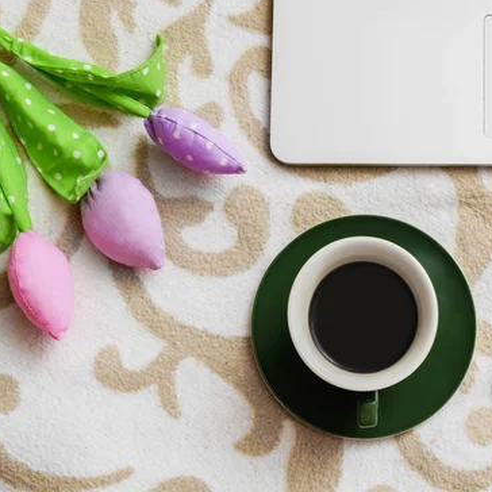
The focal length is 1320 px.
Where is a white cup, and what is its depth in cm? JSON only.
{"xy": [377, 257], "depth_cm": 76.7}
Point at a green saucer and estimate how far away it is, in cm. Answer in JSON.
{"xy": [394, 398], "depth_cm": 79.5}
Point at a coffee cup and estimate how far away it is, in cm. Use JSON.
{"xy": [362, 318], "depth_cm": 77.3}
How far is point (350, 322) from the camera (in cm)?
77.1
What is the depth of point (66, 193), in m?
0.805
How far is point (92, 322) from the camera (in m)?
0.811
